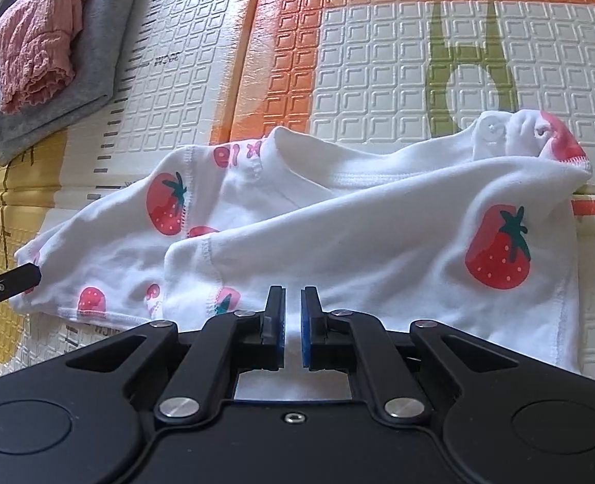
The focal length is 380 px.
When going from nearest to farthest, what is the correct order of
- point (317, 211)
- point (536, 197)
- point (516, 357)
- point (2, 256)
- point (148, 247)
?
point (516, 357) < point (536, 197) < point (317, 211) < point (148, 247) < point (2, 256)

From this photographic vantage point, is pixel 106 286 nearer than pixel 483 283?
No

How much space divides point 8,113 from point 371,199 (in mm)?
376

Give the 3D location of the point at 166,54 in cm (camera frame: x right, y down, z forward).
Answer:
(-11.1, -15.6, 28.3)

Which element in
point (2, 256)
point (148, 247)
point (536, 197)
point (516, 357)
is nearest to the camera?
point (516, 357)

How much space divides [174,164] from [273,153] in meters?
0.074

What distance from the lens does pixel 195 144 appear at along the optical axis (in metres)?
0.251

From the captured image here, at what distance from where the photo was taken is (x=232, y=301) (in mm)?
199

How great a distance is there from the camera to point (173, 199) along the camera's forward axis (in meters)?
0.235

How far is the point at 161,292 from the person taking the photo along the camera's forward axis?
235 millimetres

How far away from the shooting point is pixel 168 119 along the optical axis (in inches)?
10.46

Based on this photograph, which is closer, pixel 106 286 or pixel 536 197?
pixel 536 197

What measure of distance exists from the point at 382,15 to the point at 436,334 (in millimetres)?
214

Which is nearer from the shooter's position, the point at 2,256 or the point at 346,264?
the point at 346,264

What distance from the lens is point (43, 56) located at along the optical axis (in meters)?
0.255

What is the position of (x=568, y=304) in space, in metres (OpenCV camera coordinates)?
(0.126, 0.033, 0.145)

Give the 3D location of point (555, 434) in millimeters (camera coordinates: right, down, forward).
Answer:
(40, 32, 45)

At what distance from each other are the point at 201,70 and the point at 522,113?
222mm

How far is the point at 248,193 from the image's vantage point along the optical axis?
212 mm

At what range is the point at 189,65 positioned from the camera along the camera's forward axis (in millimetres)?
268

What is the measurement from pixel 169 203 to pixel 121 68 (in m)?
0.174

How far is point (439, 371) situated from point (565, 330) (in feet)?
0.390

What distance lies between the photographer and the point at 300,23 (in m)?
0.237
